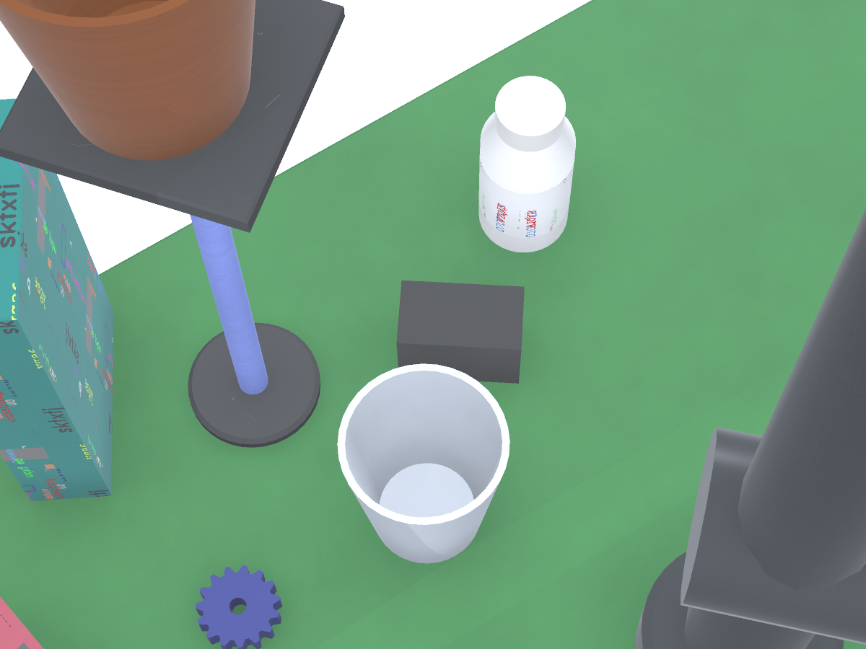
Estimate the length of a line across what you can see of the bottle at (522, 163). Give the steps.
Real size ≈ 4.1 cm
Opposite edges: (480, 162), (573, 165)
Apparent size = √((573 − 480)² + (165 − 162)²) = 93 px
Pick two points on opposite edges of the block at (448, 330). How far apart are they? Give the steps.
Real size ≈ 5.4 cm
Opposite edges: (397, 328), (521, 335)
Apparent size = √((521 − 397)² + (335 − 328)²) = 124 px
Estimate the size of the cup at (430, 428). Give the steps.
Real size ≈ 8.0 cm
Opposite edges: (380, 538), (457, 370)
Apparent size = √((457 − 380)² + (538 − 370)²) = 185 px
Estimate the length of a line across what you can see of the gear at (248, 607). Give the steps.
Real size ≈ 3.6 cm
Opposite edges: (195, 607), (280, 607)
Apparent size = 280 − 195 = 85 px
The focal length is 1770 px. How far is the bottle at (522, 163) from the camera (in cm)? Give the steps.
Distance = focal length × real size ÷ apparent size = 1770 × 4.1 ÷ 93 = 78.0 cm
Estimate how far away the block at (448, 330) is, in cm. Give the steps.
Distance = focal length × real size ÷ apparent size = 1770 × 5.4 ÷ 124 = 77.1 cm
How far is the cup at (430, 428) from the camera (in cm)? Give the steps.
Distance = focal length × real size ÷ apparent size = 1770 × 8.0 ÷ 185 = 76.5 cm
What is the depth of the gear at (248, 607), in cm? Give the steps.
Distance = focal length × real size ÷ apparent size = 1770 × 3.6 ÷ 85 = 75.0 cm
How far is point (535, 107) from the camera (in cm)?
75.2
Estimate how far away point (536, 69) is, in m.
0.873
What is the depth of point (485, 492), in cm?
69.3
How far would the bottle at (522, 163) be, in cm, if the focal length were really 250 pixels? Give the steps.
Distance = focal length × real size ÷ apparent size = 250 × 4.1 ÷ 93 = 11.0 cm
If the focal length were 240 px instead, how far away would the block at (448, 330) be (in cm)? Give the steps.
Distance = focal length × real size ÷ apparent size = 240 × 5.4 ÷ 124 = 10.5 cm
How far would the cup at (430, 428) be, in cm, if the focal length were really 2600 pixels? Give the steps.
Distance = focal length × real size ÷ apparent size = 2600 × 8.0 ÷ 185 = 112.4 cm
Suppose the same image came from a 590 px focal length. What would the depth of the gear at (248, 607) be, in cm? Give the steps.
Distance = focal length × real size ÷ apparent size = 590 × 3.6 ÷ 85 = 25.0 cm
